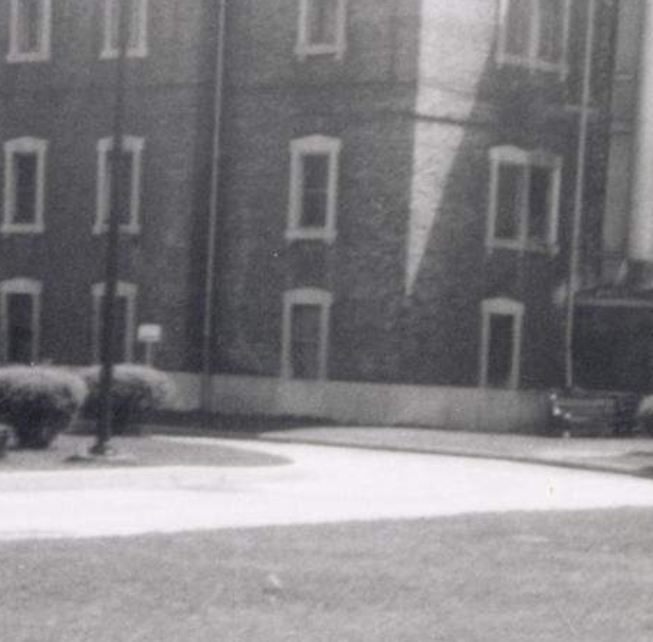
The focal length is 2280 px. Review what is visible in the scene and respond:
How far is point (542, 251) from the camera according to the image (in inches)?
1902

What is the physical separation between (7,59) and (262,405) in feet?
35.1

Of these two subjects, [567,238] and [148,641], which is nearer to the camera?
[148,641]

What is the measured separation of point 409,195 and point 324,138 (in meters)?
2.40

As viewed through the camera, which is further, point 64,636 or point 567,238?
point 567,238

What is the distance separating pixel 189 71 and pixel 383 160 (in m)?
5.08

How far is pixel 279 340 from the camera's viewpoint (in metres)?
47.1

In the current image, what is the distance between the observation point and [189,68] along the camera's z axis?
48.2 meters

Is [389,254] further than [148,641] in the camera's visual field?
Yes

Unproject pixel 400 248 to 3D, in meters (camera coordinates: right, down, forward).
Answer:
(1.47, -1.44, 45.58)

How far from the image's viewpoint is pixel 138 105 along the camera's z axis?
49.1m

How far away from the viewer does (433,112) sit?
4575cm

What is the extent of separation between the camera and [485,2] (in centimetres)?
4655

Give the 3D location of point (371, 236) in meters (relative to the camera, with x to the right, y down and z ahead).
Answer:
(0.91, -1.68, 46.01)

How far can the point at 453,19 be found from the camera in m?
45.9

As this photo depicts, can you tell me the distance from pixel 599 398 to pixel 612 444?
4162 mm

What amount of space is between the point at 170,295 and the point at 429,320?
230 inches

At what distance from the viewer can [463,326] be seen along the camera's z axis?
46.5 meters

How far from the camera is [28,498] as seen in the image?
2456 centimetres

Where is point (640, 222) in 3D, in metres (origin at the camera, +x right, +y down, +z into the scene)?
(6.59, -2.06, 48.06)

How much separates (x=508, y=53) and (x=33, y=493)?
2402cm
